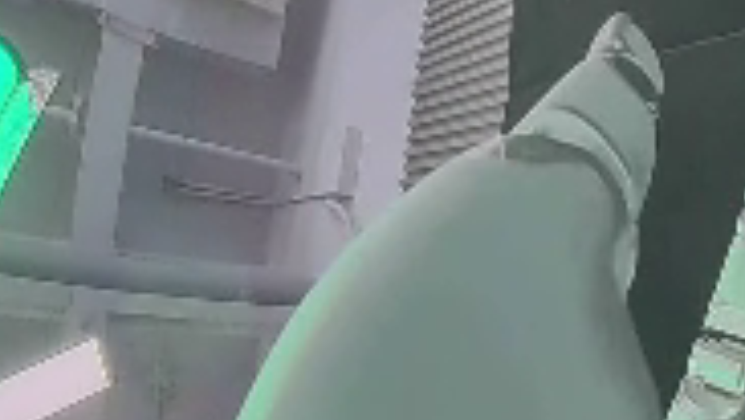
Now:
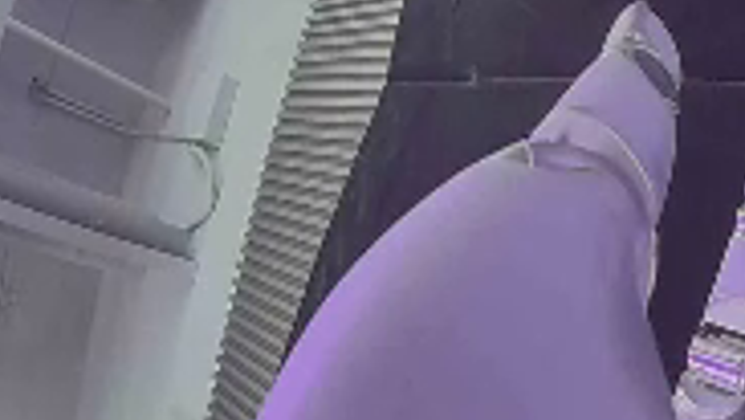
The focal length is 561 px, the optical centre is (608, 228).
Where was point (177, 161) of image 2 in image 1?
[315, 218]
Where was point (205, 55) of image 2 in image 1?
[325, 112]
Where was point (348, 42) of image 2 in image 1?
[463, 64]
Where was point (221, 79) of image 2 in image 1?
[345, 131]
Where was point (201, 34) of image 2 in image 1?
[318, 93]
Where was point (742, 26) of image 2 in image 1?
out of view
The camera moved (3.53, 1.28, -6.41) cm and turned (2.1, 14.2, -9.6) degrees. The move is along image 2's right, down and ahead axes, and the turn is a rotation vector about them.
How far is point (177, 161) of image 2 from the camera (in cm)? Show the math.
In image 1: (315, 218)
Lens distortion: too large to triangulate
Estimated depth ≈ 162.7 cm
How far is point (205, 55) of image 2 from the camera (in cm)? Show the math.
In image 1: (325, 112)
Lens distortion: too large to triangulate
Estimated depth ≈ 166.9 cm
